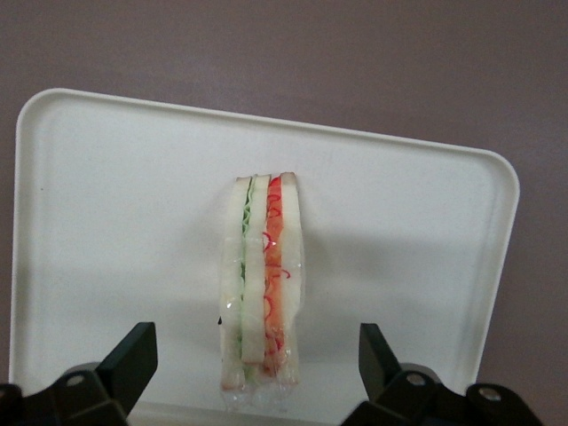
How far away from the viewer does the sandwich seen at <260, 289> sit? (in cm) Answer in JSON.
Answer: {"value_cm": 20.6}
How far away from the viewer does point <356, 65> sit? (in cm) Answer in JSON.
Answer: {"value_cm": 25.6}
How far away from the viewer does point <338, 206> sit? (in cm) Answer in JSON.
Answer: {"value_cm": 27.0}
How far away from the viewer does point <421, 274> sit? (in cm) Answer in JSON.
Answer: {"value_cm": 27.8}
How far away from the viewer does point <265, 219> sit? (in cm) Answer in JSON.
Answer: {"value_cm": 22.7}
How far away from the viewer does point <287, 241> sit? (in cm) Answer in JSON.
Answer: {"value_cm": 21.9}
